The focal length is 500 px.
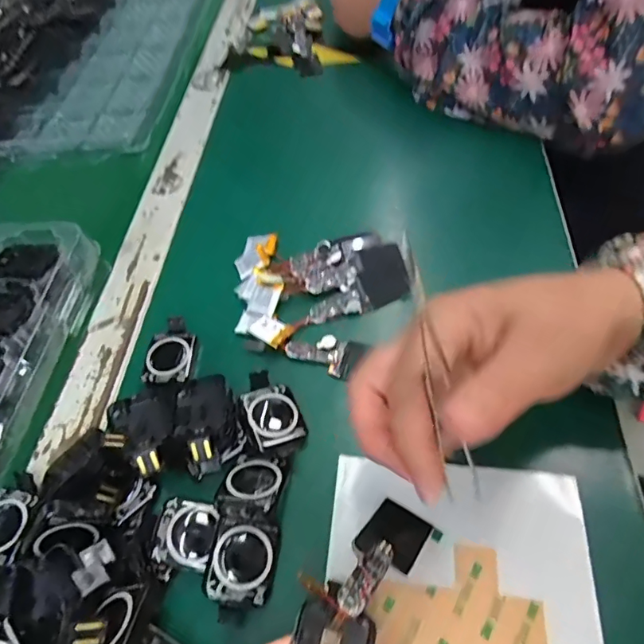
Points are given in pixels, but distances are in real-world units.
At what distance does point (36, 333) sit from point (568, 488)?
0.336m

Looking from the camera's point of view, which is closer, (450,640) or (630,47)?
(450,640)

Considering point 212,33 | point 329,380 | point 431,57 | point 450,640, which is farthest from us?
point 212,33

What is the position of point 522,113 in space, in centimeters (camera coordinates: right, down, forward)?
(16.7, -17.4, 41.3)

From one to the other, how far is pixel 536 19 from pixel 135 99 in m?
0.401

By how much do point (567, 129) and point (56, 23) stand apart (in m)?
0.639

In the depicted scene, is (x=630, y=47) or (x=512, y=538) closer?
(x=512, y=538)

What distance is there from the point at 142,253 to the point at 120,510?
0.202 meters

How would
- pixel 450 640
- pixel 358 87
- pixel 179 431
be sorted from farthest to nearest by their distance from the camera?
pixel 358 87
pixel 179 431
pixel 450 640

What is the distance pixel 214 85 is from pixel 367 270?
32.2 cm

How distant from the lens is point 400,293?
347 mm

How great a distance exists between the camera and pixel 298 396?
0.303 metres

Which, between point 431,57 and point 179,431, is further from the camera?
point 431,57

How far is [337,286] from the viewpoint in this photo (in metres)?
0.347

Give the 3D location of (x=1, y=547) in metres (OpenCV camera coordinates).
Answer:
(-0.172, 0.120, 0.268)

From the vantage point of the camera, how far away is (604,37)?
35.1 centimetres

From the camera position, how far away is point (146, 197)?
1.443 ft

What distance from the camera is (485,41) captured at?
41.1 cm

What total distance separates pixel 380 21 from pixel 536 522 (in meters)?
0.450

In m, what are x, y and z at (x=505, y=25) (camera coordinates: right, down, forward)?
(0.150, -0.243, 0.404)

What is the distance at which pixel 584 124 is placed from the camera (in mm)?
380

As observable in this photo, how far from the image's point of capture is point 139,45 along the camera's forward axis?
0.613m

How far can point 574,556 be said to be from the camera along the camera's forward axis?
0.240 meters
